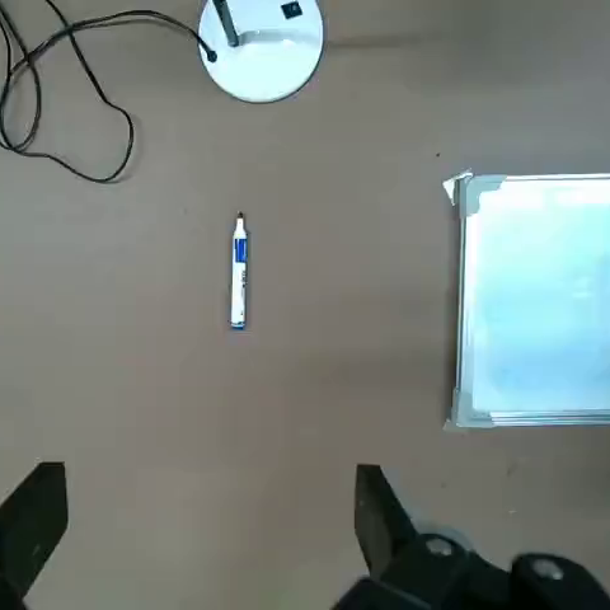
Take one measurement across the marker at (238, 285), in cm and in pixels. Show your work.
True size ≈ 13.6 cm
Edges: (237, 328), (240, 212)
Size in pixels = √((240 − 237)² + (328 − 212)²) = 116 px
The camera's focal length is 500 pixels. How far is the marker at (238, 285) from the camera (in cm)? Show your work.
Distance from the camera = focal length × true size ÷ size in pixels = 500 × 13.6 ÷ 116 = 58.6 cm
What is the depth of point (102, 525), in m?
0.631
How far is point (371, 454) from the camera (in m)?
0.610
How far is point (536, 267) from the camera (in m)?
0.570
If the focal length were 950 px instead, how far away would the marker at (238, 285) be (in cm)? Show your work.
Distance from the camera = focal length × true size ÷ size in pixels = 950 × 13.6 ÷ 116 = 111.4 cm
